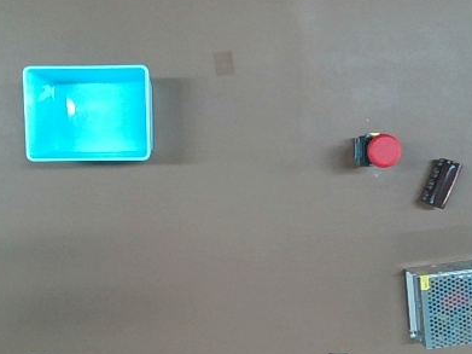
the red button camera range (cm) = 53.0
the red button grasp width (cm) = 3.8
